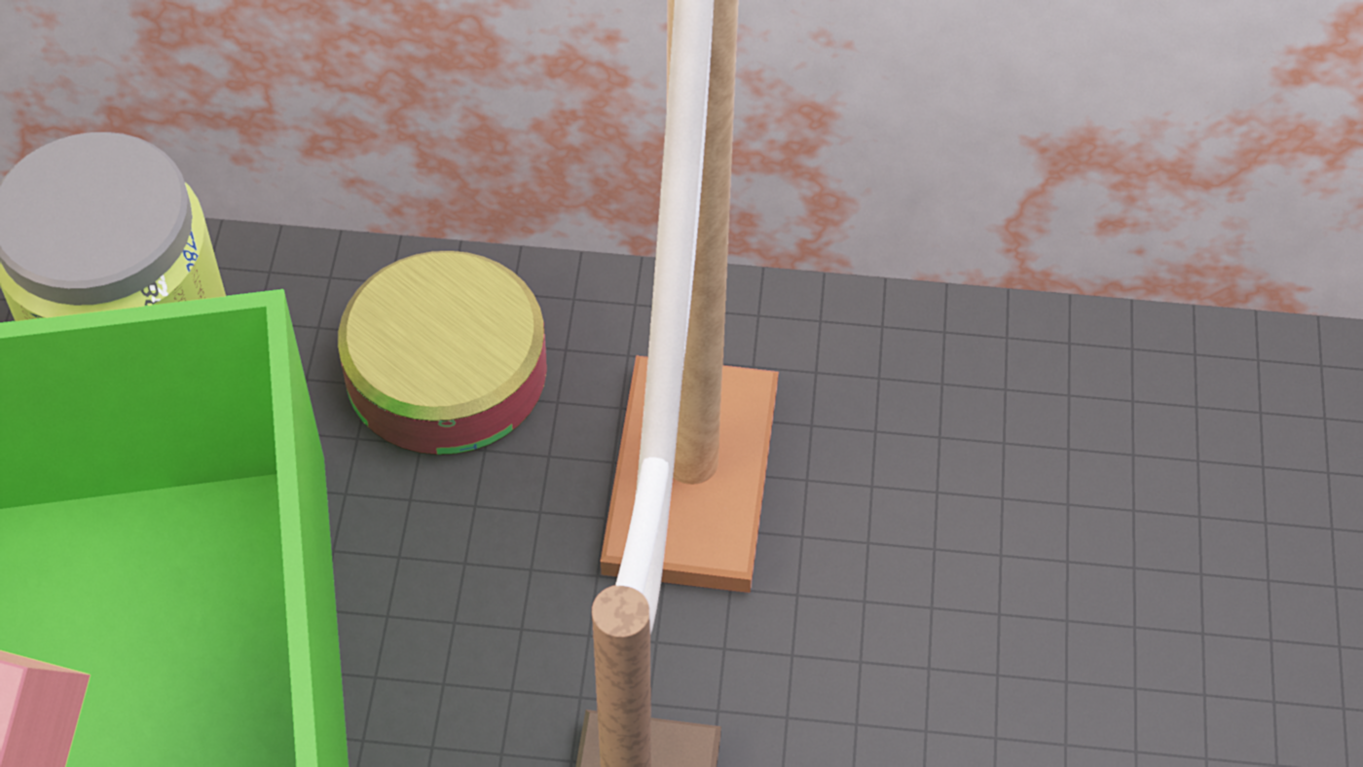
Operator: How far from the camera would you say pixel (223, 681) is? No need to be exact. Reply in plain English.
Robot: The camera is 87 cm from pixel (223, 681).
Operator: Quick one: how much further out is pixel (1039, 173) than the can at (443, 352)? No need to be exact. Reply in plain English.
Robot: About 46 cm.
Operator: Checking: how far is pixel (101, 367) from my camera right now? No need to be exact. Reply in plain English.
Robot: Around 84 cm.
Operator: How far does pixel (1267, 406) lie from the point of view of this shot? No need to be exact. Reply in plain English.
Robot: It's 95 cm away.
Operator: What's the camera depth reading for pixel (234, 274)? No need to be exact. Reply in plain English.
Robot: It's 98 cm away.
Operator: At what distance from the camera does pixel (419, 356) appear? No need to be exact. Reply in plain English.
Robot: About 92 cm from the camera.
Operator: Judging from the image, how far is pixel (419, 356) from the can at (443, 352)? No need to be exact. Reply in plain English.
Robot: It comes to 1 cm.
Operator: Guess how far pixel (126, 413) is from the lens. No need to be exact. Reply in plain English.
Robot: Estimated at 87 cm.
